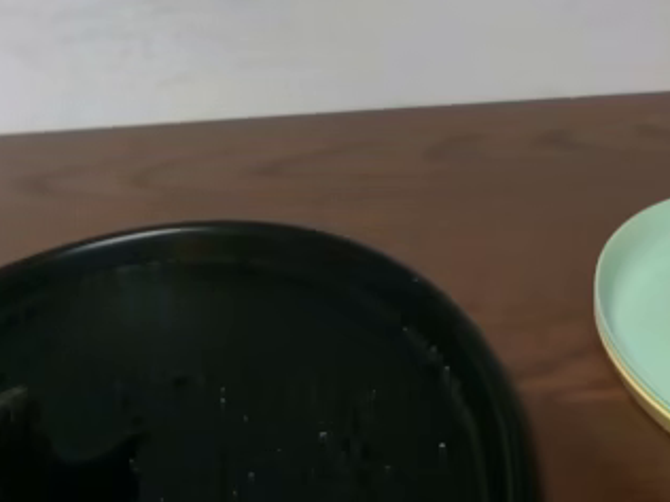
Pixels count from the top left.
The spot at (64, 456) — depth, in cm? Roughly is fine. 32 cm.
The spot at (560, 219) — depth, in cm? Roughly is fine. 43 cm.
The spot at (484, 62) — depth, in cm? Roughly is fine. 57 cm.
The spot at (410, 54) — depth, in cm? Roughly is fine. 58 cm.
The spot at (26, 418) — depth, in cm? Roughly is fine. 9 cm.
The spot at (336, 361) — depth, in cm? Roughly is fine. 35 cm.
